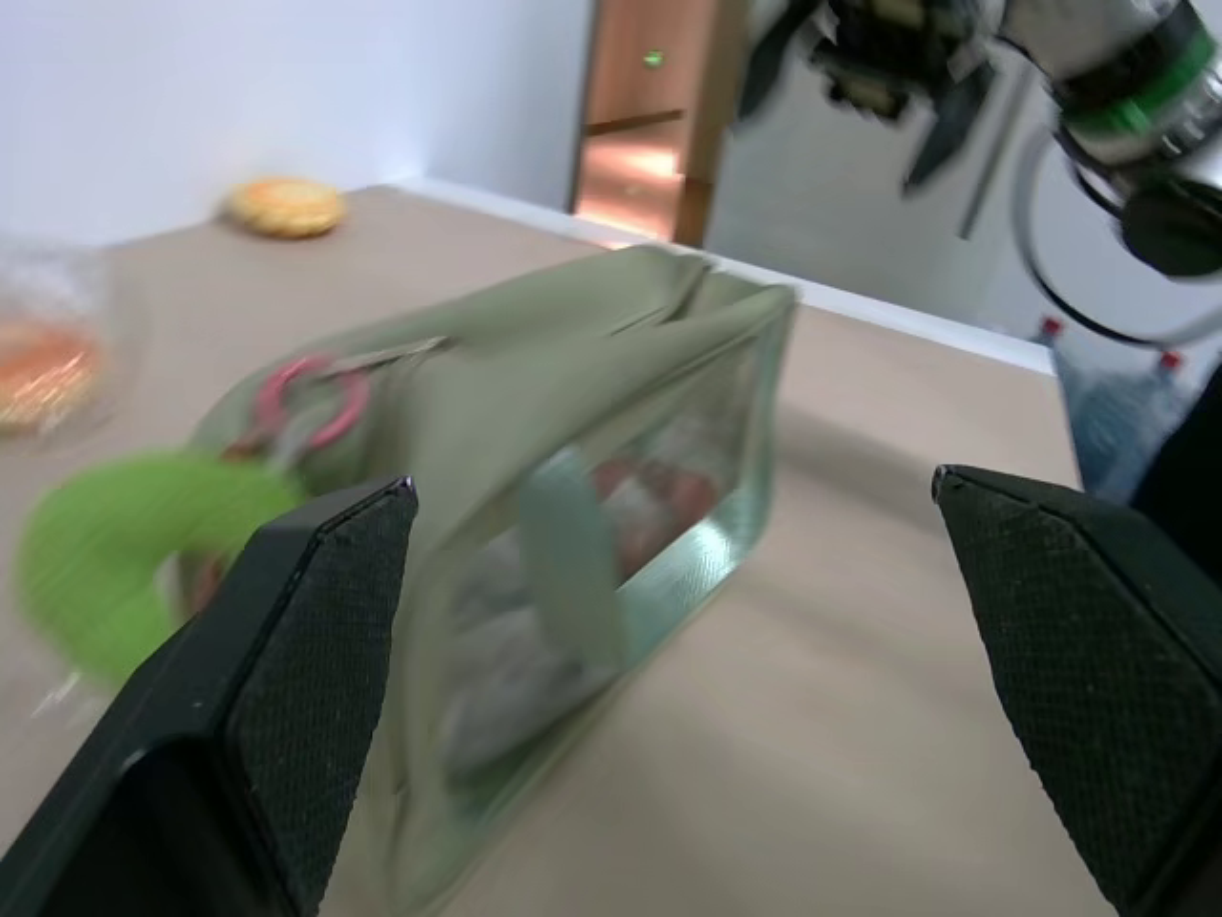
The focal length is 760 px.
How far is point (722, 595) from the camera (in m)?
0.365
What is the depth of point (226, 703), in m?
0.057
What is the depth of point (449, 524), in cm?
16.4
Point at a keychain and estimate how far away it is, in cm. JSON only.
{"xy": [136, 554], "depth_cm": 15.5}
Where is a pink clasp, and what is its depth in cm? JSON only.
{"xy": [316, 383], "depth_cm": 17.4}
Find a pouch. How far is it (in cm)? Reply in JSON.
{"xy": [573, 438], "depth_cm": 19.5}
